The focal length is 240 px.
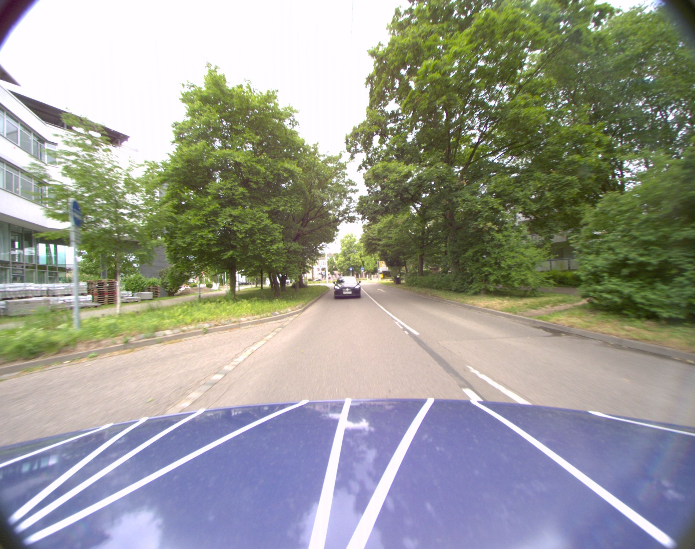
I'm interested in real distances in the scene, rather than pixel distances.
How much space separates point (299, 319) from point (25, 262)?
25.1 meters

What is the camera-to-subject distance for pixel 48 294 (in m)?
14.7

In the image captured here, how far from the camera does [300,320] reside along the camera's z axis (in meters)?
9.48

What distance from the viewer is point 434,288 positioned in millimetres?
16946

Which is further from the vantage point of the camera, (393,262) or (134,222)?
(393,262)

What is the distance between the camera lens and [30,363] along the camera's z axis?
13.6 feet

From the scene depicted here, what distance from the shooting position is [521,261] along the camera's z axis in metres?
9.65

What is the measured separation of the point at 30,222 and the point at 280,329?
23.8m

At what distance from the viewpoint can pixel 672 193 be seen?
4.62m

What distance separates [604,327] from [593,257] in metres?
2.04

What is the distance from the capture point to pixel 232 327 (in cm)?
726

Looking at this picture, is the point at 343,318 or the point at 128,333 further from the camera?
the point at 343,318

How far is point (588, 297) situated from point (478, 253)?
16.7 feet

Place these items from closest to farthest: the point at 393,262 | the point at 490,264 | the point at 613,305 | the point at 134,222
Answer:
the point at 613,305 → the point at 134,222 → the point at 490,264 → the point at 393,262

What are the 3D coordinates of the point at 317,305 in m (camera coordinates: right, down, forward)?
(-1.77, 1.61, 13.81)

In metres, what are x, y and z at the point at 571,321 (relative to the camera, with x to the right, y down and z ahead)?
(6.13, 1.22, 6.72)

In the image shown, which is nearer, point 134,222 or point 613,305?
point 613,305

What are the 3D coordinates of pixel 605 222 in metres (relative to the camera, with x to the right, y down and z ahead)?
(6.82, -1.46, 6.48)

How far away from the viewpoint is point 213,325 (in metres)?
7.18

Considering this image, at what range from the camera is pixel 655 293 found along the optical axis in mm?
5163

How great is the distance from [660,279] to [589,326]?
1.85m

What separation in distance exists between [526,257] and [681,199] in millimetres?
5302

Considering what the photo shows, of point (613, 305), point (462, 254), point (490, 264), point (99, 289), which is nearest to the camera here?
point (613, 305)
